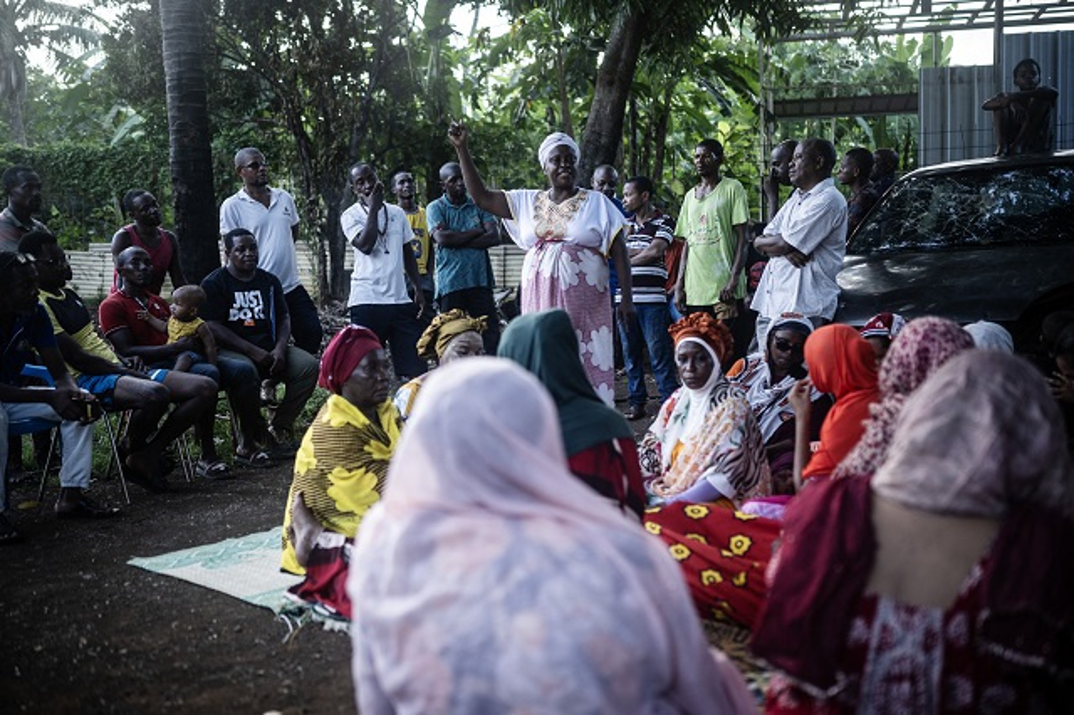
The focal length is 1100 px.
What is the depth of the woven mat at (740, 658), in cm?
388.9
